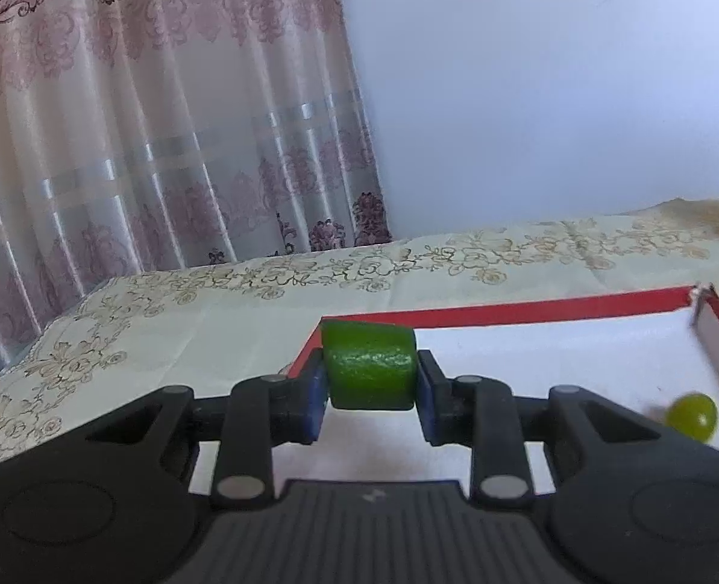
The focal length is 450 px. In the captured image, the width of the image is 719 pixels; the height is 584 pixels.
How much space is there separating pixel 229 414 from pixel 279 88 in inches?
43.01

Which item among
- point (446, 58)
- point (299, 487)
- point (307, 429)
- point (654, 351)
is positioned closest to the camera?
point (299, 487)

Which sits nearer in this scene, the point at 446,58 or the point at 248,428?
the point at 248,428

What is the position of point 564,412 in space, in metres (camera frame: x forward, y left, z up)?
(0.084, -0.042, -0.026)

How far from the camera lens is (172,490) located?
0.059 meters

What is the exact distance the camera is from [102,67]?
64.6cm

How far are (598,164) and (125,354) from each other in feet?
3.281

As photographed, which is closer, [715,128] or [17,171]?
[17,171]

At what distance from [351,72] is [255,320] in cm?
92.3

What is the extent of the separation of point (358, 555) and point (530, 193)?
1.105 meters

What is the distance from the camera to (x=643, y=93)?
76.2 cm

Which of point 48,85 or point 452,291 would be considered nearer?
point 452,291

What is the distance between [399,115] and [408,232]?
339mm

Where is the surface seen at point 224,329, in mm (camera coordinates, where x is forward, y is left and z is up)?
(449, 139, -40)

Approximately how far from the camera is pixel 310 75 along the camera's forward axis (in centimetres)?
107.6

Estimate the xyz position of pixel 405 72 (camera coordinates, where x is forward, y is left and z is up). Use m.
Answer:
(1.051, -0.117, 0.561)

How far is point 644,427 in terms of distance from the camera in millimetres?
72

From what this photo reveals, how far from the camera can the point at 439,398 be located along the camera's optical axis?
106mm

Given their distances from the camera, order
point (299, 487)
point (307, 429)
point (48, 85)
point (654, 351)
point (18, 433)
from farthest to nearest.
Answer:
1. point (48, 85)
2. point (18, 433)
3. point (654, 351)
4. point (307, 429)
5. point (299, 487)

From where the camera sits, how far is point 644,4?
2.143 feet

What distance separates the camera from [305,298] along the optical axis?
47.8cm

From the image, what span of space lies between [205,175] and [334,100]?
19.13 inches

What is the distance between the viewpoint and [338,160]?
47.49 inches
